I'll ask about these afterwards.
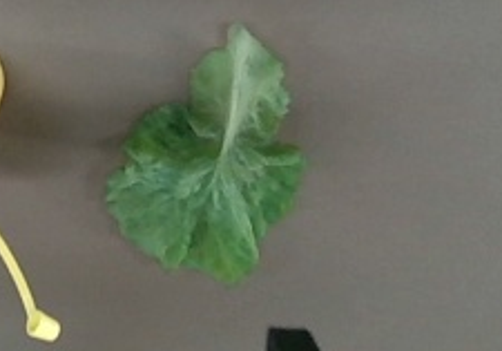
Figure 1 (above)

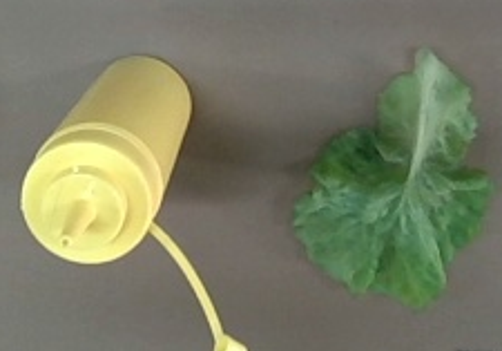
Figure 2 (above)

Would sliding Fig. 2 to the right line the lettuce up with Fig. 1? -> no
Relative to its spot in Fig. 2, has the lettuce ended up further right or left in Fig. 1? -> left
